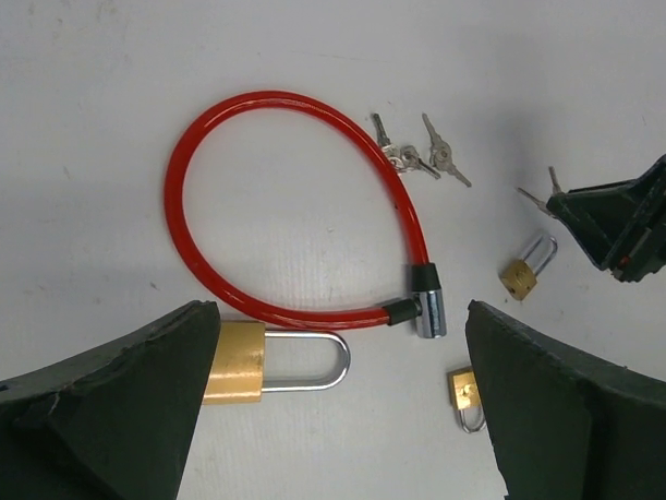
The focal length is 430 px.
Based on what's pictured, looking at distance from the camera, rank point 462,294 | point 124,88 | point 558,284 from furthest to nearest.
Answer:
point 558,284
point 462,294
point 124,88

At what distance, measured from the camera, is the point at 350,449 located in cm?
33.9

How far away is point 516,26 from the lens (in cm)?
41.1

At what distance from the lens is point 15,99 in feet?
0.888

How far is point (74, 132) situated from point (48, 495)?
0.888 feet

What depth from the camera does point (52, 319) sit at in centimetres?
27.3

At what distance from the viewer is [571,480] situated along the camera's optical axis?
7.7 cm

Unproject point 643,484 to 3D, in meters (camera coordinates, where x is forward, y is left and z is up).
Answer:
(0.061, -0.046, -0.034)

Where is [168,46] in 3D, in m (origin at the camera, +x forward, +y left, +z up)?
(0.302, 0.116, 0.143)

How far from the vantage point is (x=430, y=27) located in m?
0.377

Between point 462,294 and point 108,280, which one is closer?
point 108,280

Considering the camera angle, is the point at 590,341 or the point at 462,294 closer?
the point at 462,294

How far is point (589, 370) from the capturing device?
0.084 metres

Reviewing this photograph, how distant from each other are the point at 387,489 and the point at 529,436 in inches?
11.73

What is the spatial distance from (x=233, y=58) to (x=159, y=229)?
0.450 ft

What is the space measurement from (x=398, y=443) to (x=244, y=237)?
0.698ft

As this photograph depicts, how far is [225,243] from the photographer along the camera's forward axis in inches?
12.26
